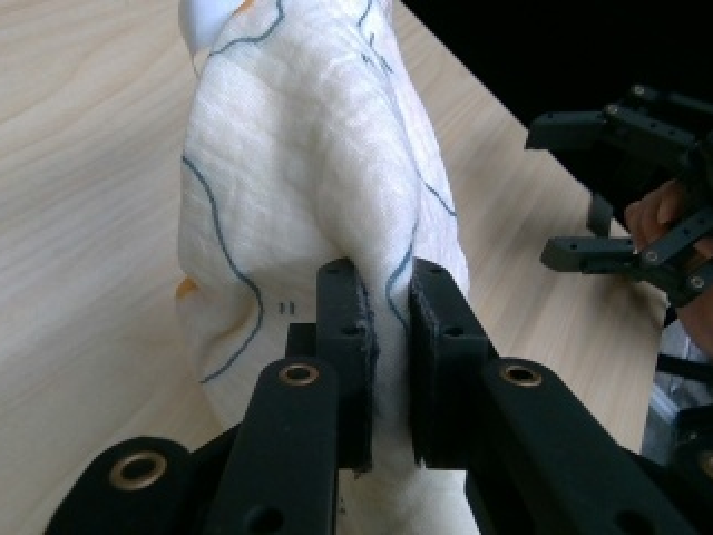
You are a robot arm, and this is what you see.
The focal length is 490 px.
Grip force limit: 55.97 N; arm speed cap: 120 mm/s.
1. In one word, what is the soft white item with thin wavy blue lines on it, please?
Cloth
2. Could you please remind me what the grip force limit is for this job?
55.97 N
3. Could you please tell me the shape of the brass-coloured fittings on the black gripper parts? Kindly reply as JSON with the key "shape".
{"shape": "round"}
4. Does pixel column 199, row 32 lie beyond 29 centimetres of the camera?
no
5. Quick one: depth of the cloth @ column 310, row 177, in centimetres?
10.1 centimetres
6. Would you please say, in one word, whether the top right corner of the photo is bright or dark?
Dark
